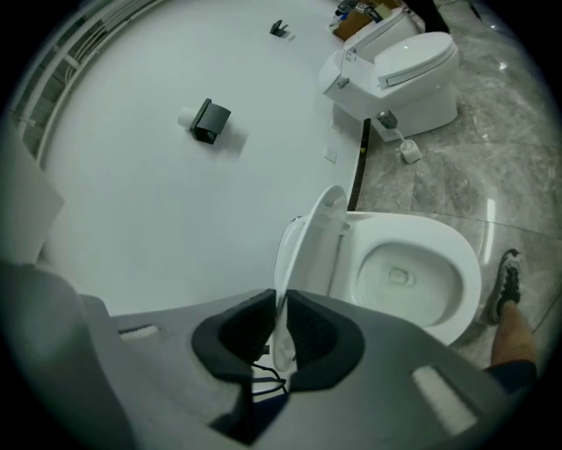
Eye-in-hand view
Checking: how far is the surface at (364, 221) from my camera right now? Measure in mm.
394 millimeters.
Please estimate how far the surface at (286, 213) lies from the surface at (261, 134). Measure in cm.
45.7 centimeters.
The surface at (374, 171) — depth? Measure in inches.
32.7 inches.
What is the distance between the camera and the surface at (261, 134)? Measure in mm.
626 millimeters.
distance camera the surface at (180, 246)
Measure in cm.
56.9 centimeters.
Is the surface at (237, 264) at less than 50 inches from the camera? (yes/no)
Yes.
